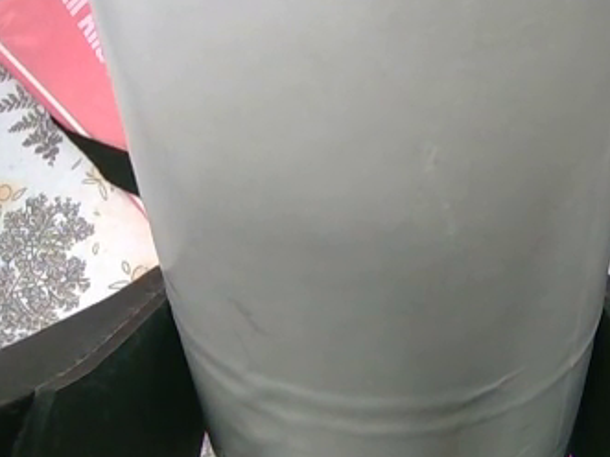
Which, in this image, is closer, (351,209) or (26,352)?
(351,209)

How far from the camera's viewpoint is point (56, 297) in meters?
0.378

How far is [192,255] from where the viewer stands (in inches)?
3.30

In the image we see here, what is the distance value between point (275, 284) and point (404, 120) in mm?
25

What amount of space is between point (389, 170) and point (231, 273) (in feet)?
0.079

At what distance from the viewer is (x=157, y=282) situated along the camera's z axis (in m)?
0.123

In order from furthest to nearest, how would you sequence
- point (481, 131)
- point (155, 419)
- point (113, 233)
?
point (113, 233) > point (155, 419) > point (481, 131)

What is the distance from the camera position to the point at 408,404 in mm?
85

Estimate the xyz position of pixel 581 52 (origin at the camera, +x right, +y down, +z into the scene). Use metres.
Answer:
(0.024, -0.016, 0.061)

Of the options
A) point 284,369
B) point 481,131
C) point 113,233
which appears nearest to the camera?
point 481,131

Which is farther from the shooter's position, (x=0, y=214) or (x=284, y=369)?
(x=0, y=214)

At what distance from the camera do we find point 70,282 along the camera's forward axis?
37.8cm

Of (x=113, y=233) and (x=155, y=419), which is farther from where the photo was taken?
(x=113, y=233)

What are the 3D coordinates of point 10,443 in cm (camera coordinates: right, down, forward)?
(-2.7, 1.9, 7.1)

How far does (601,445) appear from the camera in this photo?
0.109 metres

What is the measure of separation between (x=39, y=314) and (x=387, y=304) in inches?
13.15

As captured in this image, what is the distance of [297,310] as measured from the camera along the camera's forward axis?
79mm

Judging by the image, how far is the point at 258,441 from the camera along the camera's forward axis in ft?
0.325

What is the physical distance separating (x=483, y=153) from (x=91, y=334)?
6.1 cm

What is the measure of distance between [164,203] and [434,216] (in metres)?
0.031

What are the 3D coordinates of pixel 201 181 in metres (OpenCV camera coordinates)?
(-0.010, -0.005, 0.073)

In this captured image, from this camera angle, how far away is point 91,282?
37.6 cm

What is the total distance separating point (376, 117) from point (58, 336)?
6.0 cm
